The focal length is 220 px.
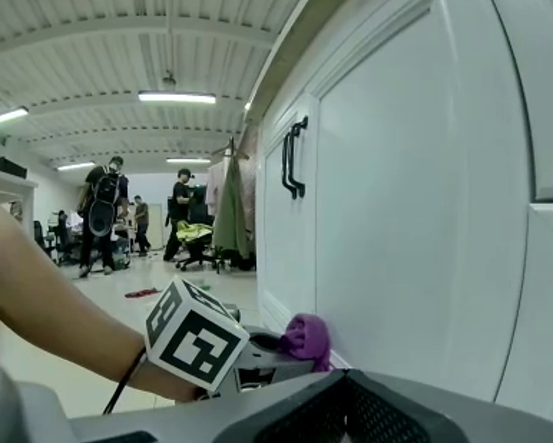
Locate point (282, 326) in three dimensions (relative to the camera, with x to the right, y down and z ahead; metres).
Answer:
(0.005, 0.214, 0.422)

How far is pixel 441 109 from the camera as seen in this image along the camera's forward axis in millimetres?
113

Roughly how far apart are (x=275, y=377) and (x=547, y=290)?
251mm

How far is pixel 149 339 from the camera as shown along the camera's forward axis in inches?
6.69

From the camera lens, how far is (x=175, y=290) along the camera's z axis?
19.5 centimetres

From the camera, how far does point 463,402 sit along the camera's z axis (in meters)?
0.041

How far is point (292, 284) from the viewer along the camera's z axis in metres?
0.366

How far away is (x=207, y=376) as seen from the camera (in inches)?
6.43

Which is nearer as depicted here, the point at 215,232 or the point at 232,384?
the point at 232,384

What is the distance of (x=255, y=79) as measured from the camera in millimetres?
3389

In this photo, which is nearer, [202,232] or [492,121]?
[492,121]

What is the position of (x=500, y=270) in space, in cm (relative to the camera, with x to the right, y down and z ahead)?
(10.8, 1.9, 6.7)

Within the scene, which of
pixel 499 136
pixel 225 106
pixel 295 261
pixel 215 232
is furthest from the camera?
pixel 225 106

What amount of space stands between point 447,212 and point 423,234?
24 millimetres

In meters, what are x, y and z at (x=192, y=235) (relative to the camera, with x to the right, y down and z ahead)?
(-1.070, 0.159, 2.851)

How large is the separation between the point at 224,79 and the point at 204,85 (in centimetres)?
37.3

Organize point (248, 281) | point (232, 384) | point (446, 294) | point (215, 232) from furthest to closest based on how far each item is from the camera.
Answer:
point (215, 232) → point (248, 281) → point (232, 384) → point (446, 294)

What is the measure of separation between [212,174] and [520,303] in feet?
10.453

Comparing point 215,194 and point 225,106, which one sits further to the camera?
point 225,106

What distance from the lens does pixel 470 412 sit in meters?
0.035

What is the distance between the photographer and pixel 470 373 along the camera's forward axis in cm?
7.0

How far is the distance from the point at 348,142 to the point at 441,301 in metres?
0.183

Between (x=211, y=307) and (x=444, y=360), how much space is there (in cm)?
19.5
